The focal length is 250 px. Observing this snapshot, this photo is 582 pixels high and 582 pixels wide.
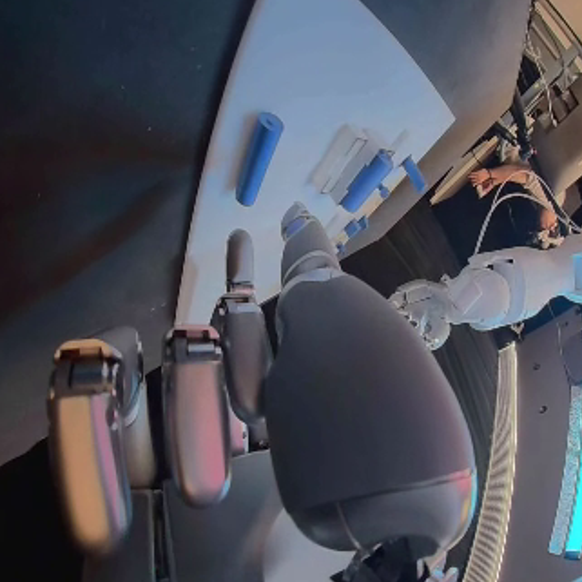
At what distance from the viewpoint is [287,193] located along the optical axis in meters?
0.204

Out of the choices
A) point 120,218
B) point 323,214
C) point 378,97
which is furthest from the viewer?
point 323,214

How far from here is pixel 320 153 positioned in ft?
0.603

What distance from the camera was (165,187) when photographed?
0.393ft

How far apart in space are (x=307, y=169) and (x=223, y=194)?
7.5 cm

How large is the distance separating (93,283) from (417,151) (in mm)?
399

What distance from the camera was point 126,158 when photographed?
90mm

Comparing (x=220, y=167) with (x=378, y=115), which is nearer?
(x=220, y=167)

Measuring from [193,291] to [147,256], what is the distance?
0.083 metres

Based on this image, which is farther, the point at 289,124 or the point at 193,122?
the point at 289,124

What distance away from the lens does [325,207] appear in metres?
0.277

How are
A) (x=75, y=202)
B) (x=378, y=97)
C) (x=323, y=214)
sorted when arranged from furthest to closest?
(x=323, y=214) > (x=378, y=97) > (x=75, y=202)

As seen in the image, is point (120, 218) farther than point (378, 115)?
No

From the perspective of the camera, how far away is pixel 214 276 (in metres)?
0.239

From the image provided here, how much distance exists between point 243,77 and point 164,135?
0.042 metres

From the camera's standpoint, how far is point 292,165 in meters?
0.176

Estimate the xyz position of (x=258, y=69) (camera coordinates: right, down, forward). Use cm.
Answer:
(-1.5, -8.3, 9.7)

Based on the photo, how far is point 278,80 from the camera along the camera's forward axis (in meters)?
0.108

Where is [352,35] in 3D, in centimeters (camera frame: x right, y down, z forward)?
(3.4, -11.3, 10.5)

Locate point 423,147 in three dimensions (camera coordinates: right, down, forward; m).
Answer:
(0.199, -0.175, 0.316)

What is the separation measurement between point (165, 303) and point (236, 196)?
0.123 meters

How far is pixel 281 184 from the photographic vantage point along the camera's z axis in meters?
0.187

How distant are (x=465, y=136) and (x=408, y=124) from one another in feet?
1.181
